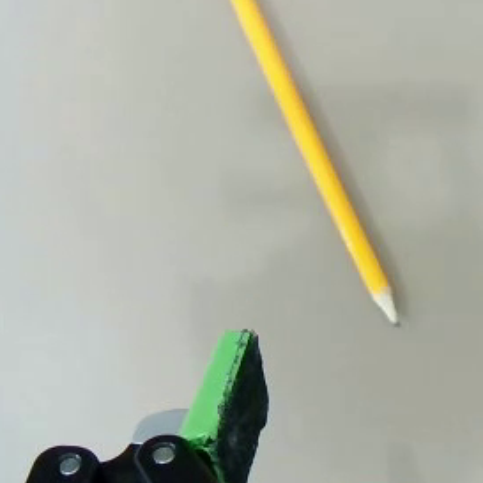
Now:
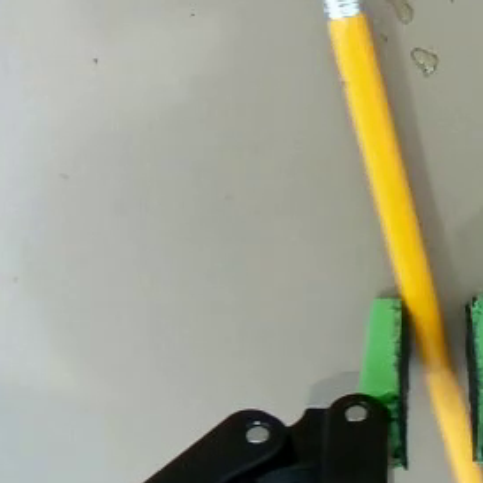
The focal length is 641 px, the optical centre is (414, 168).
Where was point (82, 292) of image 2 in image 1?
[90, 157]
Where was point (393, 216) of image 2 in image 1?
[258, 23]
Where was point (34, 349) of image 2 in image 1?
[60, 224]
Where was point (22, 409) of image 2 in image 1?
[51, 293]
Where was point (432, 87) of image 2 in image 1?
out of view
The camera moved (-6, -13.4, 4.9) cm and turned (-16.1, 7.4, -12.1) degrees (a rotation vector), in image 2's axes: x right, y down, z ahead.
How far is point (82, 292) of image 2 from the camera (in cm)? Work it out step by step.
In image 1: (90, 157)
Lens distortion: too large to triangulate
Depth ≈ 16.0 cm
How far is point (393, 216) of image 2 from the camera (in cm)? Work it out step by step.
In image 1: (258, 23)
Lens distortion: too large to triangulate
Depth ≈ 14.0 cm
